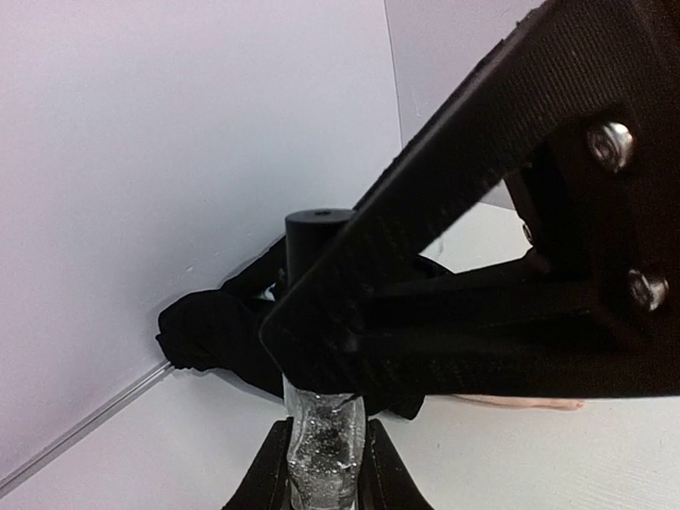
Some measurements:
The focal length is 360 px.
[request] Depth difference? point x=242, y=14 vs. point x=468, y=283. (in inches)
[reply] About 13.7 inches.
[request] Along the viewing direction, how far away is point x=219, y=301? (in inches)
[reply] About 16.5 inches.
[request] the camera and point x=306, y=436 more than 1 inch apart? Answer yes or no.
[reply] Yes.
[request] In three-dimensional space, how far apart are point x=468, y=283 and point x=285, y=115? (in inches)
[reply] About 20.3 inches.
[request] Is point x=241, y=145 less than 48 inches away from where the picture was taken? Answer yes or no.
[reply] Yes.
